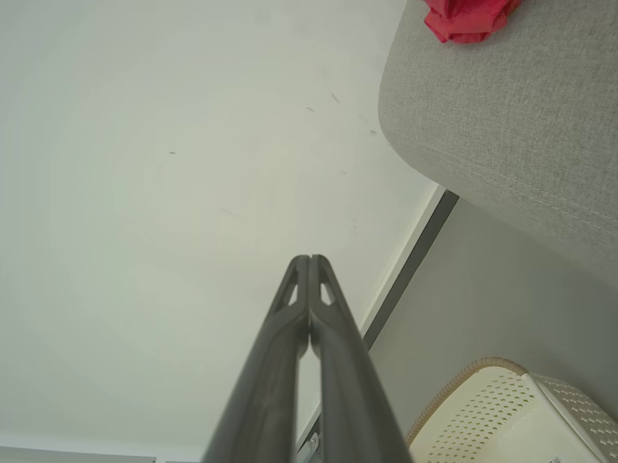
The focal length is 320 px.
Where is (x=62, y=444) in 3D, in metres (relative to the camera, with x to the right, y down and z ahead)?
(-0.718, 0.619, 0.865)

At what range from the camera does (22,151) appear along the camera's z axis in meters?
0.544

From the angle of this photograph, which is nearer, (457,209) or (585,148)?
(585,148)

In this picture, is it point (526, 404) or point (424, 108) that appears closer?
point (424, 108)

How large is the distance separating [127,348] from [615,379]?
37.18 inches

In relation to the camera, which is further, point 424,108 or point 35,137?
point 35,137

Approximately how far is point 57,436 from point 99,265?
655mm

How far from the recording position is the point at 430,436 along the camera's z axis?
472mm

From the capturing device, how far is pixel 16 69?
49.2 cm

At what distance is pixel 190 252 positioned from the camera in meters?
0.675

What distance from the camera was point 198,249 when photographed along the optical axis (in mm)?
675

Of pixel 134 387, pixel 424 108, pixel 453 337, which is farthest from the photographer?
pixel 134 387

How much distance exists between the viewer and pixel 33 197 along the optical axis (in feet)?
1.905

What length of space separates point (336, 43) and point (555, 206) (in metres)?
0.467

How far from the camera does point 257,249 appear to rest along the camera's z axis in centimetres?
69.2

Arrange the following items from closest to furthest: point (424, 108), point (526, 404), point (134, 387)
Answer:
point (424, 108) < point (526, 404) < point (134, 387)

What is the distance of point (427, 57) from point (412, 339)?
2.073 feet

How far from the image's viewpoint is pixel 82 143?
55.4cm

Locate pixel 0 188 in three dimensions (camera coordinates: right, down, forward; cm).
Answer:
(-54.5, -7.7, 56.4)

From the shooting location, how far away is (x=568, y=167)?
0.166 metres

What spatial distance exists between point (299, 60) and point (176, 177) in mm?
299

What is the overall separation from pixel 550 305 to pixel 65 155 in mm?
839

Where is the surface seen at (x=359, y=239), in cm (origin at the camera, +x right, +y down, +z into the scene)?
(11.5, 1.8, 71.2)
